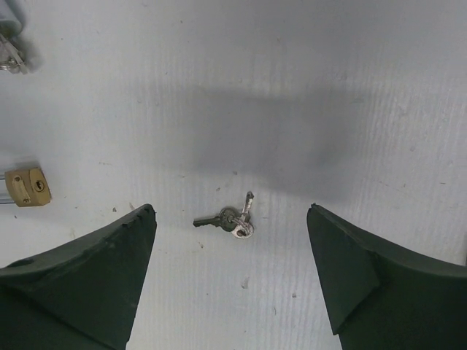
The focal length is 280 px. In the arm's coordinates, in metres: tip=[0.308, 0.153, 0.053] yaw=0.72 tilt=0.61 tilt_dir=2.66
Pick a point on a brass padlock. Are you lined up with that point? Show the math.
Brass padlock: at (26, 184)
Spot straight below the gripper: (246, 187)
Error right in the picture ≈ -0.167 m
Error up in the picture ≈ -0.008 m
Picture right, in the arm's axes = (cos(yaw), sin(yaw)) = (cos(0.72), sin(0.72)) = (0.752, 0.659)
Picture up, in the arm's axes = (-sin(yaw), cos(yaw)) = (-0.659, 0.752)
Move = error right * picture right + error up * picture up = -0.167 * (0.752, 0.659) + (-0.008) * (-0.659, 0.752) = (-0.120, -0.116) m
Target = tip + move = (0.308, 0.153) + (-0.120, -0.116) = (0.188, 0.037) m
Length of the move = sqrt((-0.120)^2 + (-0.116)^2) = 0.167 m
Lined up (within 0.02 m)? 0.167 >= 0.02, so no
